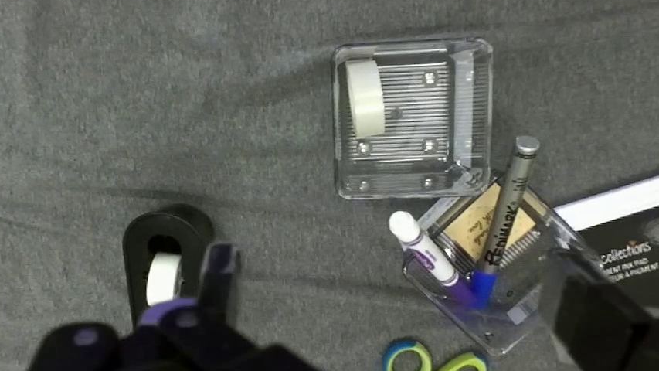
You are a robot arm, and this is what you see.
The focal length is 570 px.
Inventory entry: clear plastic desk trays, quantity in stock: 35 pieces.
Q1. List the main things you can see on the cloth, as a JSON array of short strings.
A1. ["clear square tray with a roll of tape", "second clear tray", "grey marker with a blue end", "white and purple stick", "black tape dispenser", "scissors", "black package with white lettering"]

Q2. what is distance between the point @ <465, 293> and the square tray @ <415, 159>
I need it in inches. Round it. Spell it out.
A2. Four inches.

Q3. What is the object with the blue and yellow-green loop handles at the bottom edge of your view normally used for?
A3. Cutting paper and similar materials.

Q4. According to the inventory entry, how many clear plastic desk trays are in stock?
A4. There are 35 pieces in stock.

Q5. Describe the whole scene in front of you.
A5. You are looking down at a grey cloth with assorted stationery on it. A clear square tray holding a roll of whitish tape sits near the top, and another clear tray to its lower right has a grey marker and a white and purple stick in it. A black tape dispenser is at the lower left, scissor handles show at the bottom edge, and a black package lies at the right.

